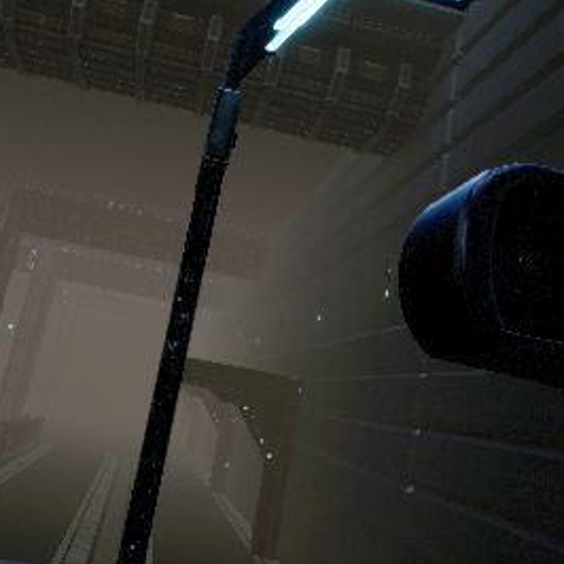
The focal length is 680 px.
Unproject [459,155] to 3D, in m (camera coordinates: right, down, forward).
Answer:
(3.15, -2.30, 12.03)

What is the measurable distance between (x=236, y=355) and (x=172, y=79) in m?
26.4

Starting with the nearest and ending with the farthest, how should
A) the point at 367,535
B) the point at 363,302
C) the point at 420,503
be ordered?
the point at 420,503, the point at 367,535, the point at 363,302

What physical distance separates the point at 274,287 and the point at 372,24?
16.7 m

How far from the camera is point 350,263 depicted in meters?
18.6

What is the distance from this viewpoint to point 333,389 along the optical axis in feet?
56.2

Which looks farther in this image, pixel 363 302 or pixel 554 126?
pixel 363 302

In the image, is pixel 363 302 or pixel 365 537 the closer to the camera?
pixel 365 537

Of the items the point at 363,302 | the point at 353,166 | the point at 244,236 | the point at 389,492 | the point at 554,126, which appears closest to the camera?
the point at 554,126

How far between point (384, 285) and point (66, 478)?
1766cm

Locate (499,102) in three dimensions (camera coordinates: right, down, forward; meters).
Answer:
(3.50, -2.94, 10.84)

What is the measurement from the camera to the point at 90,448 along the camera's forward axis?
4009cm

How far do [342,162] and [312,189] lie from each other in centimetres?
420

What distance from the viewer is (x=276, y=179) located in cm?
2471

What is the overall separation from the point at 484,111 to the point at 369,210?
624 cm

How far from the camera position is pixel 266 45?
240cm

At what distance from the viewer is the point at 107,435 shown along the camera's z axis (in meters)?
51.5

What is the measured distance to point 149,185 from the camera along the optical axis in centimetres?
2821

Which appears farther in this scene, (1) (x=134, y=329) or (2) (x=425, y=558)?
(1) (x=134, y=329)

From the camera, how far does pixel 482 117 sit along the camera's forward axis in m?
11.4

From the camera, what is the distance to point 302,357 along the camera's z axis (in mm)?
21331

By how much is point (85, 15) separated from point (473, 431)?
1035 cm

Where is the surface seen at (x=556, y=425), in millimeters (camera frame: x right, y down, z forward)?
(3074, 1559, 7909)
